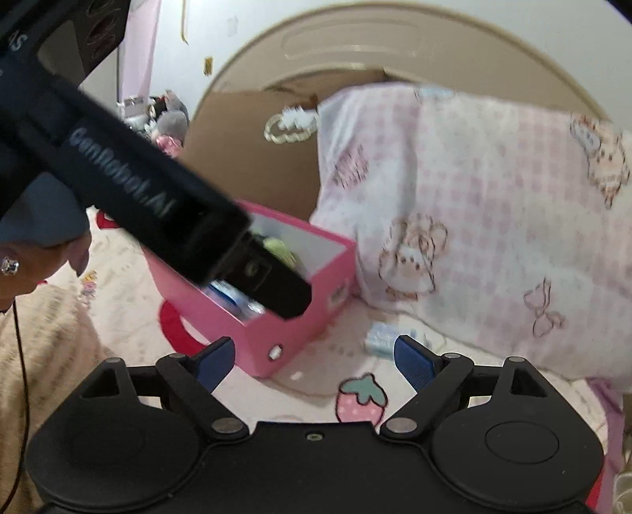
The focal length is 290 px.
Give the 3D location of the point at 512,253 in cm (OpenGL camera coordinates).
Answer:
(27.1, 2.8, -33.2)

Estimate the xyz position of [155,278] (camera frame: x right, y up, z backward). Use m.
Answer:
(-0.273, -0.008, -0.459)

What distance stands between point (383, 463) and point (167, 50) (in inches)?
77.41

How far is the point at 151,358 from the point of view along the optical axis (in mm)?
364

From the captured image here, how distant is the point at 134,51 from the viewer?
1.44 metres

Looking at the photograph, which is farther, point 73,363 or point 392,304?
point 392,304

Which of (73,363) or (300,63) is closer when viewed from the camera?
(73,363)

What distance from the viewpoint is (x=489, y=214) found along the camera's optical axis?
1.152 ft

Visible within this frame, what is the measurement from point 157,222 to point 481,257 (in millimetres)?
399

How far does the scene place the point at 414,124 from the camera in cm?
40.7

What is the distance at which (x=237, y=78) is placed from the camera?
803 millimetres

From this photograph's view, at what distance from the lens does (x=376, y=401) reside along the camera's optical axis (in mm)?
320

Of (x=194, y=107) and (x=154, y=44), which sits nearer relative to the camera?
(x=194, y=107)

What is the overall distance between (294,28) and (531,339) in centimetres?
86.7

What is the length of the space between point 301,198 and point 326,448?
22.97 inches

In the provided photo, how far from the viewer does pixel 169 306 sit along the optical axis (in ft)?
1.50

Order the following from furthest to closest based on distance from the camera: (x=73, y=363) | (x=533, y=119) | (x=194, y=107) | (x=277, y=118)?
(x=194, y=107) → (x=277, y=118) → (x=533, y=119) → (x=73, y=363)

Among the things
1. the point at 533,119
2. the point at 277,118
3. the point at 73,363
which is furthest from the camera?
the point at 277,118

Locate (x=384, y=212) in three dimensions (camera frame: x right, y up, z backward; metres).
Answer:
(0.109, 0.095, -0.432)

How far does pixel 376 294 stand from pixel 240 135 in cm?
52.9

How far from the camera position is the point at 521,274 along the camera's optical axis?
322mm

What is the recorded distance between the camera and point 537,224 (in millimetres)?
309

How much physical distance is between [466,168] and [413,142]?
95mm
